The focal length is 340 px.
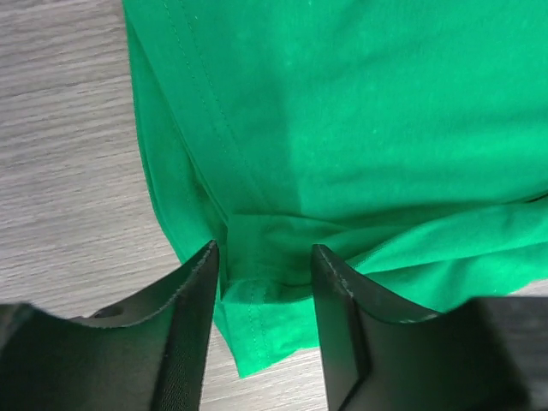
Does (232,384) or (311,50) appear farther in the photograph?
(232,384)

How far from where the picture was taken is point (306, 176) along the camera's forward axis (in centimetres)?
16.2

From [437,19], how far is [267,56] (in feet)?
0.252

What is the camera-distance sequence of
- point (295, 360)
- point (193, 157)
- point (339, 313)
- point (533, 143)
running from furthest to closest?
point (295, 360) > point (533, 143) > point (193, 157) > point (339, 313)

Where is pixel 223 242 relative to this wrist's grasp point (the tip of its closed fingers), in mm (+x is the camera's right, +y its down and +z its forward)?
(-22, -1, 16)

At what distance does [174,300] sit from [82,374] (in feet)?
0.123

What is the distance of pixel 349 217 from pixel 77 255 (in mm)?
141

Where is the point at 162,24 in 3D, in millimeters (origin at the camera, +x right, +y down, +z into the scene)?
(-45, -73, 133)

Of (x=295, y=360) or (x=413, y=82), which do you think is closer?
(x=413, y=82)

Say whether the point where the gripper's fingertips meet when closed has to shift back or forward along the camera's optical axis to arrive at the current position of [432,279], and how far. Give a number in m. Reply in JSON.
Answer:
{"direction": "forward", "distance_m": 0.033}

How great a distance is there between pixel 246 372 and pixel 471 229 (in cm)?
15.2

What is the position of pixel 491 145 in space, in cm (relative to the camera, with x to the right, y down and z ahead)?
(11.2, -3.2, 17.2)

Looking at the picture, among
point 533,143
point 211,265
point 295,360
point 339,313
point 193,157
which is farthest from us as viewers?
point 295,360

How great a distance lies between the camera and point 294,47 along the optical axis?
0.466 ft

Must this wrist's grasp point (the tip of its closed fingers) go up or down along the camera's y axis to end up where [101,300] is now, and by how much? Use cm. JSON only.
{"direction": "down", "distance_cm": 3.3}

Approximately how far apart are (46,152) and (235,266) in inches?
3.90

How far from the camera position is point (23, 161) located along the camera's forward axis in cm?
15.0

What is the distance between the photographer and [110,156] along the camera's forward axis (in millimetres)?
154

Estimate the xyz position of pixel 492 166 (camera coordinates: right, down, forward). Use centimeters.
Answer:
(11.5, -2.2, 17.5)

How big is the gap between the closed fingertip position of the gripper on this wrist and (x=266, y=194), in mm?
27

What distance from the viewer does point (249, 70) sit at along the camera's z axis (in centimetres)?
14.3

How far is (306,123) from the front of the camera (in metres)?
0.153

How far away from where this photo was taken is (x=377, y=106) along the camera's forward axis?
0.156 meters

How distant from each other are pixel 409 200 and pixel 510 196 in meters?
0.060

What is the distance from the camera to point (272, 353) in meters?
0.200

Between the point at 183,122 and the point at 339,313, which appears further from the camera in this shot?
the point at 183,122

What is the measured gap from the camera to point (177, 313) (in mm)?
79
